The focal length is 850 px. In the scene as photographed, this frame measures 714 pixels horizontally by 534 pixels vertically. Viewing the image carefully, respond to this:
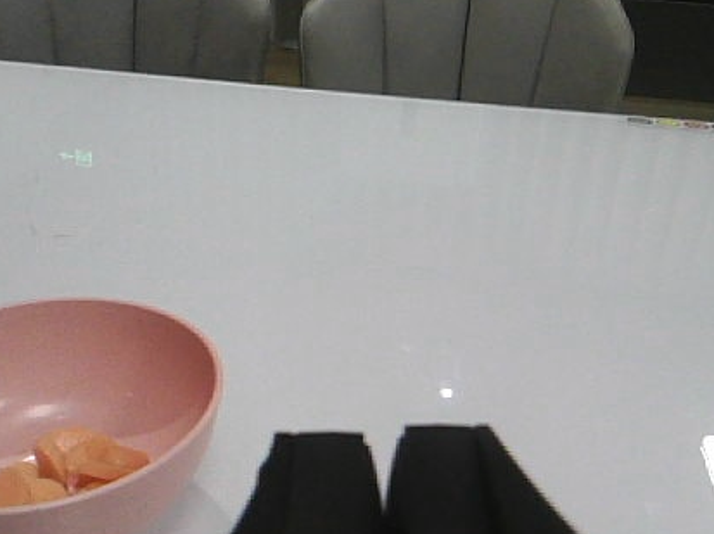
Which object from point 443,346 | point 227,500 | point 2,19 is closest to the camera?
point 227,500

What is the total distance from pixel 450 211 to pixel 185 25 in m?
0.825

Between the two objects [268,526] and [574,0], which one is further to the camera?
[574,0]

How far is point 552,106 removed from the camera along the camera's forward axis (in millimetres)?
1216

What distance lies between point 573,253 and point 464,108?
1.119ft

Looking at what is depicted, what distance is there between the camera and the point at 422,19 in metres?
1.259

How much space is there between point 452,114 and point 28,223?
1.453 ft

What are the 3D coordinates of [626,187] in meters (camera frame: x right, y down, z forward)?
(0.223, -0.066, 0.705)

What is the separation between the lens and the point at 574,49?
1.180 metres

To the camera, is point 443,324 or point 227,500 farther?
point 443,324

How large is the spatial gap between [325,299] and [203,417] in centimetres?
19.9

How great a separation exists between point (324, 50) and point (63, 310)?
35.29 inches

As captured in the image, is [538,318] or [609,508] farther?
[538,318]

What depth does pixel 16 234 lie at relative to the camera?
0.564 meters

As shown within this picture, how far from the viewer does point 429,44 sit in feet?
4.162

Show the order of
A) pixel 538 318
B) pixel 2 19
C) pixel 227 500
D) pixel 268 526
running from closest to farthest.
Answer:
pixel 268 526 → pixel 227 500 → pixel 538 318 → pixel 2 19

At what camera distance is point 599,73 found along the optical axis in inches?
45.47

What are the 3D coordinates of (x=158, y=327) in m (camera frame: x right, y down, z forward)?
(-0.087, 0.026, 0.374)

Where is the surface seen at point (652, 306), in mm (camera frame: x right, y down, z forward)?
(182, 24, 525)

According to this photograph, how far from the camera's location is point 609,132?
836mm

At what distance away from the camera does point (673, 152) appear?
0.787 metres

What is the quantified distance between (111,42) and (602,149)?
2.886ft

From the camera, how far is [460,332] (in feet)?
1.592
